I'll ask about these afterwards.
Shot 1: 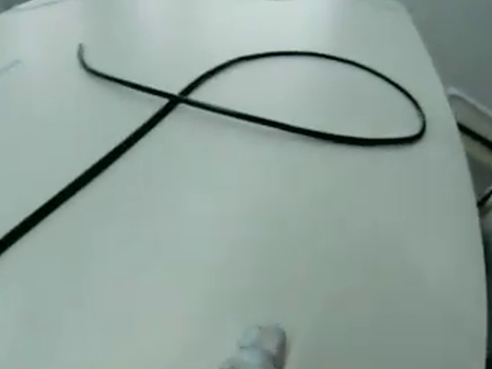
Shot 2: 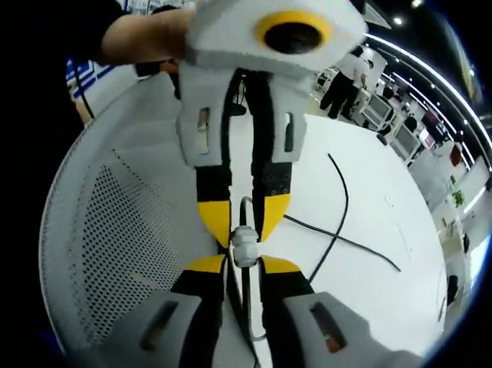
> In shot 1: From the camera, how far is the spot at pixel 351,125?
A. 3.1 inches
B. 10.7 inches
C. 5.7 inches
B.
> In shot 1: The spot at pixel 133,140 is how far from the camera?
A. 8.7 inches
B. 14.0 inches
A.
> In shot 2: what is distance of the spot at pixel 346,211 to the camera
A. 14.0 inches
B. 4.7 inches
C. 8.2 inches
A.
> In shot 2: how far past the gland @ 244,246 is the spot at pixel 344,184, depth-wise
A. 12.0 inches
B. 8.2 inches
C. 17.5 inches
A.
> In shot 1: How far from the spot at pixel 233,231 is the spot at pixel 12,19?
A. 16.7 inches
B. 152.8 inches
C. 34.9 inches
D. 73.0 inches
C.
